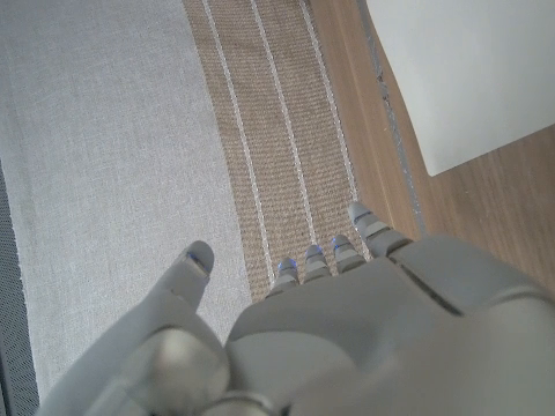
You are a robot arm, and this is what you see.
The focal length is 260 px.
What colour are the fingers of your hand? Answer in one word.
Grey
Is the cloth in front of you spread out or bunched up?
The cloth is spread out flat.
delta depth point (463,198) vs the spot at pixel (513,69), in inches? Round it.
My estimate is 3 inches.
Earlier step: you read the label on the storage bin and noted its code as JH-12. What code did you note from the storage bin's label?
The code you noted was JH-12.
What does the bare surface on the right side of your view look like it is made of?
Brown wood
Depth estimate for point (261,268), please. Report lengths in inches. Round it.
It's roughly 23 inches from the lens.
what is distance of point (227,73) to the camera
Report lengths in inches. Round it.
25 inches from the camera.
